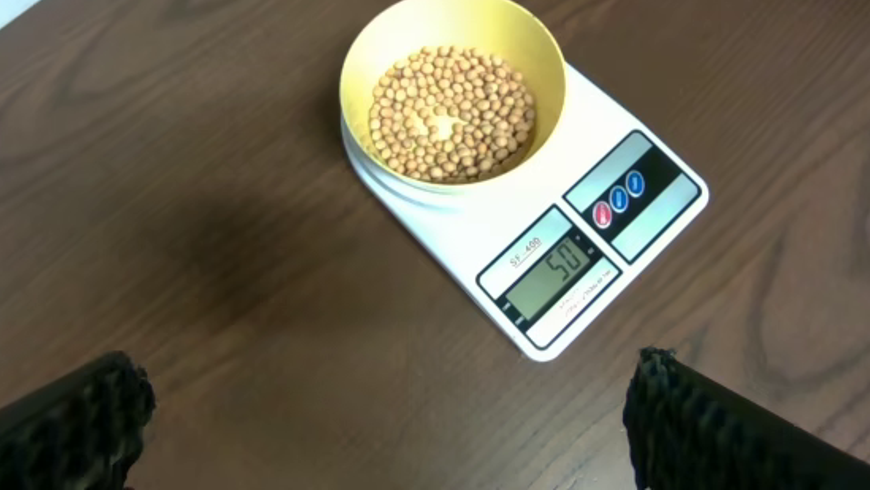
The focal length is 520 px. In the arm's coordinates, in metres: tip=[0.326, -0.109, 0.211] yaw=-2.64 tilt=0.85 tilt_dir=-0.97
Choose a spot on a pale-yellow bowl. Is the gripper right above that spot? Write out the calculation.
Pale-yellow bowl: at (454, 16)
Spot straight below the gripper: (427, 405)
Gap right in the picture ≈ 0.021 m
Gap up in the picture ≈ 0.218 m
Picture right, in the arm's axes = (cos(yaw), sin(yaw)) = (cos(-2.64), sin(-2.64)) = (-0.877, -0.481)
Picture up, in the arm's axes = (-sin(yaw), cos(yaw)) = (0.481, -0.877)
Move = gap right × picture right + gap up × picture up = 0.021 × (-0.877, -0.481) + 0.218 × (0.481, -0.877) = (0.086, -0.201) m
Goal = tip + move = (0.326, -0.109) + (0.086, -0.201) = (0.412, -0.310) m
Length of the move = √(0.086² + (-0.201)²) = 0.219 m
Lined up (within 0.02 m)? 0.219 ≥ 0.02, so no
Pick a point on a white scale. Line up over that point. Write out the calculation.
White scale: at (544, 246)
Spot straight below the gripper: (427, 405)
Gap right in the picture ≈ 0.070 m
Gap up in the picture ≈ 0.087 m
Picture right, in the arm's axes = (cos(yaw), sin(yaw)) = (cos(-2.64), sin(-2.64)) = (-0.877, -0.481)
Picture up, in the arm's axes = (-sin(yaw), cos(yaw)) = (0.481, -0.877)
Move = gap right × picture right + gap up × picture up = 0.070 × (-0.877, -0.481) + 0.087 × (0.481, -0.877) = (-0.020, -0.110) m
Goal = tip + move = (0.326, -0.109) + (-0.020, -0.110) = (0.306, -0.219) m
Length of the move = √((-0.020)² + (-0.110)²) = 0.112 m
Already lined up (within 0.02 m)? 0.112 ≥ 0.02, so no
